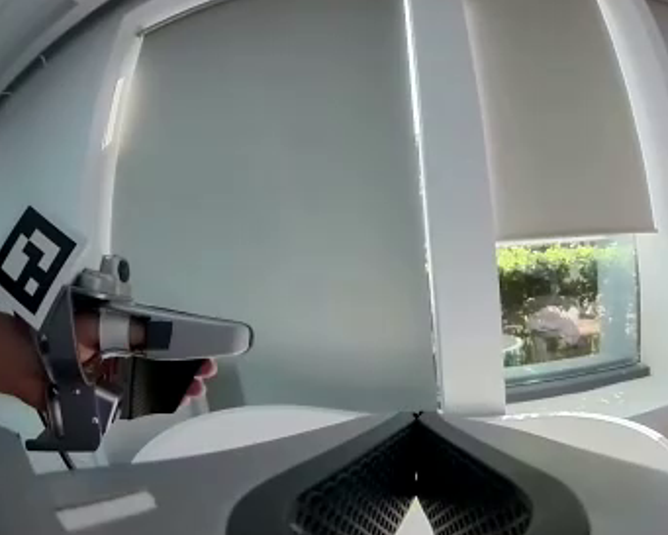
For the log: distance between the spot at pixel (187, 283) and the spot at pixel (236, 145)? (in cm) 59.9 centimeters
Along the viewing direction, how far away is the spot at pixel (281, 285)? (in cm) 115.9 centimeters
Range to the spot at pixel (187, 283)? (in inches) 50.1 inches
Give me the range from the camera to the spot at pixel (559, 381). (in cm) 96.1 centimeters
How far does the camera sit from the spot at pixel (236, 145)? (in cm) 122.9 centimeters
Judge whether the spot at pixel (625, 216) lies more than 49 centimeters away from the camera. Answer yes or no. yes
